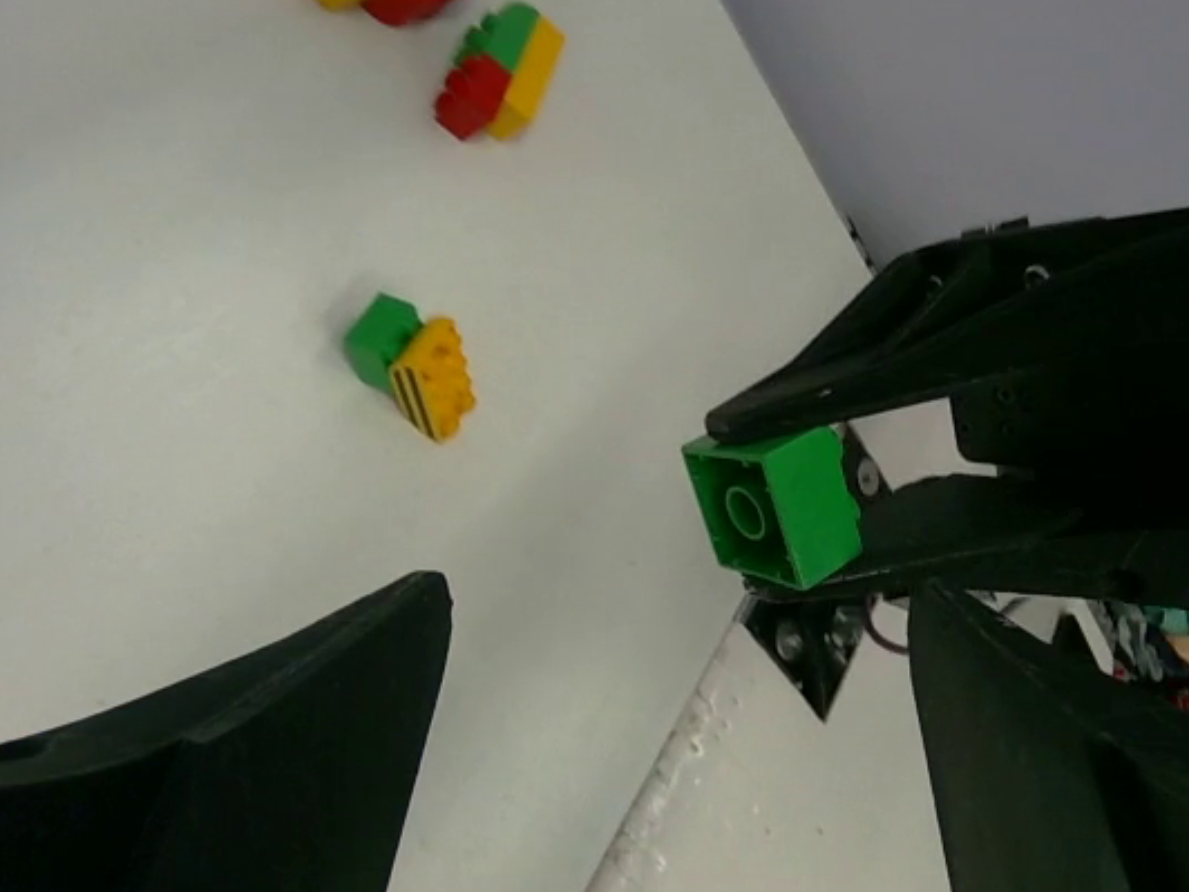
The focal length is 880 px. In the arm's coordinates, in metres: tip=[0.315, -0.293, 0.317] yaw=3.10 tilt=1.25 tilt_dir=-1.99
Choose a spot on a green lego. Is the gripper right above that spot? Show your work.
Green lego: at (781, 508)
Where the gripper would land: (152, 635)
Offset right in the image ≈ 0.031 m
Offset up in the image ≈ 0.019 m
Image right, in the arm's axes = (cos(yaw), sin(yaw)) = (cos(3.10), sin(3.10)) = (-0.999, 0.042)
Image up, in the arm's axes = (-sin(yaw), cos(yaw)) = (-0.042, -0.999)
Move = offset right × image right + offset up × image up = 0.031 × (-0.999, 0.042) + 0.019 × (-0.042, -0.999) = (-0.032, -0.018) m
New position = tip + move = (0.315, -0.293) + (-0.032, -0.018) = (0.283, -0.311) m
Distance to move = √((-0.032)² + (-0.018)²) = 0.037 m
Lined up (within 0.02 m)? 0.037 ≥ 0.02, so no
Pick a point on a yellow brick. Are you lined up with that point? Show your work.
Yellow brick: at (546, 43)
Where the gripper would land: (152, 635)
Offset right in the image ≈ 0.140 m
Offset up in the image ≈ 0.322 m
Image right, in the arm's axes = (cos(yaw), sin(yaw)) = (cos(3.10), sin(3.10)) = (-0.999, 0.042)
Image up, in the arm's axes = (-sin(yaw), cos(yaw)) = (-0.042, -0.999)
Move = offset right × image right + offset up × image up = 0.140 × (-0.999, 0.042) + 0.322 × (-0.042, -0.999) = (-0.153, -0.316) m
New position = tip + move = (0.315, -0.293) + (-0.153, -0.316) = (0.162, -0.609) m
Distance to move = √((-0.153)² + (-0.316)²) = 0.351 m
Lined up (within 0.02 m)? 0.351 ≥ 0.02, so no
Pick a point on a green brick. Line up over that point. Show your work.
Green brick: at (501, 34)
Where the gripper would land: (152, 635)
Offset right in the image ≈ 0.112 m
Offset up in the image ≈ 0.312 m
Image right, in the arm's axes = (cos(yaw), sin(yaw)) = (cos(3.10), sin(3.10)) = (-0.999, 0.042)
Image up, in the arm's axes = (-sin(yaw), cos(yaw)) = (-0.042, -0.999)
Move = offset right × image right + offset up × image up = 0.112 × (-0.999, 0.042) + 0.312 × (-0.042, -0.999) = (-0.125, -0.307) m
New position = tip + move = (0.315, -0.293) + (-0.125, -0.307) = (0.190, -0.600) m
Distance to move = √((-0.125)² + (-0.307)²) = 0.331 m
Lined up to begin with (within 0.02 m)? 0.331 ≥ 0.02, so no
